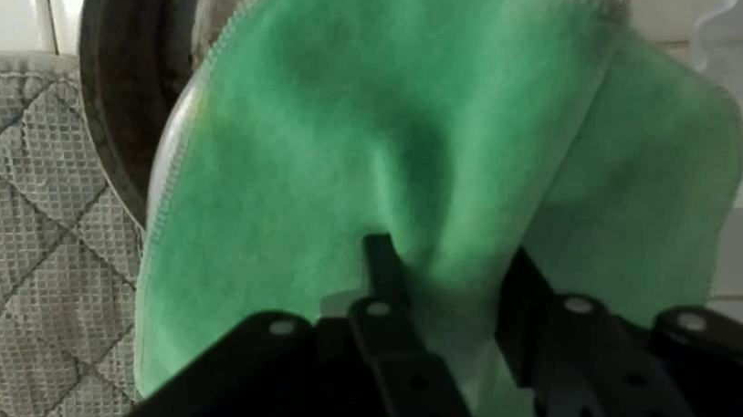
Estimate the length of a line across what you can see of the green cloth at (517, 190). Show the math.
True span: about 13.2 cm
Edges: (177, 155), (726, 213)
Apparent span = sqrt((726 - 177)^2 + (213 - 155)^2) = 552 px
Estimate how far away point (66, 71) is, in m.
0.257
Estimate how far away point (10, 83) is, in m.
0.258
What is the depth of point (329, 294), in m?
0.161
